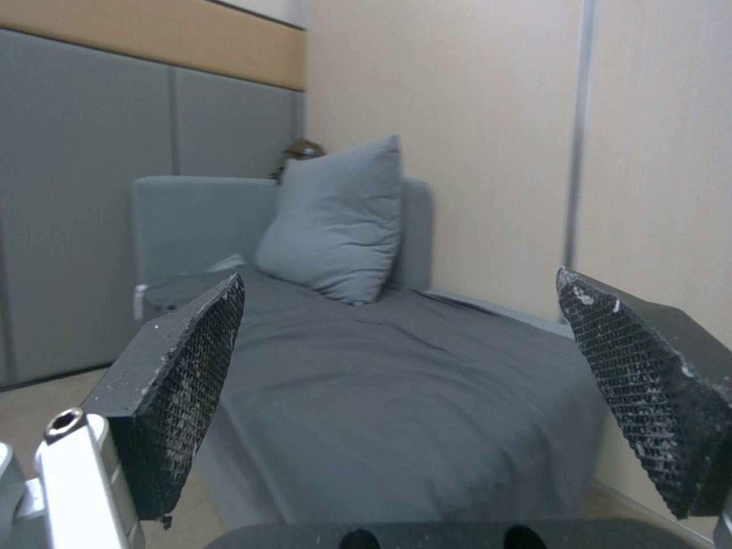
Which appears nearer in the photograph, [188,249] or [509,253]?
[509,253]

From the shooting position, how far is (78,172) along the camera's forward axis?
4.496 ft

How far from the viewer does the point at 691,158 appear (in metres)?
0.749

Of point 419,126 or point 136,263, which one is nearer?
point 419,126

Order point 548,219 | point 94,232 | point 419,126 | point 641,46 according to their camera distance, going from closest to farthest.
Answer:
point 641,46, point 548,219, point 419,126, point 94,232

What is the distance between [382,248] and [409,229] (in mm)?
111

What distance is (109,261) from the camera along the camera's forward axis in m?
1.485

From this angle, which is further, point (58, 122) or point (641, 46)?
point (58, 122)

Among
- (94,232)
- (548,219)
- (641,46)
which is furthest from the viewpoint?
(94,232)

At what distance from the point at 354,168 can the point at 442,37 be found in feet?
1.295

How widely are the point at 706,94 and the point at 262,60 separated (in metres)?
1.720

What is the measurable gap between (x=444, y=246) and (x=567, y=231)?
1.163 feet

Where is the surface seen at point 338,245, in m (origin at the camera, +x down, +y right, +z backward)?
(-0.075, -0.095, -1.210)

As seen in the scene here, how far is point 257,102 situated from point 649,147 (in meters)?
1.640

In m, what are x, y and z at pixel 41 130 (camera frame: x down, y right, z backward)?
(-0.380, -1.128, -1.276)

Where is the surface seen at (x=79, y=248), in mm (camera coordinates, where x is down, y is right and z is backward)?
(-80, -1094, -1401)

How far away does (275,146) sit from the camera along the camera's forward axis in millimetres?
1945

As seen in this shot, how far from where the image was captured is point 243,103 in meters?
1.821

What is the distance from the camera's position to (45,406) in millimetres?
1200

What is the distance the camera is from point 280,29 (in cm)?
185.0

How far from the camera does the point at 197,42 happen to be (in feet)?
5.358

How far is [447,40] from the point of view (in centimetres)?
107.8

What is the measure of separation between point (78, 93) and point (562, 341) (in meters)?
1.709
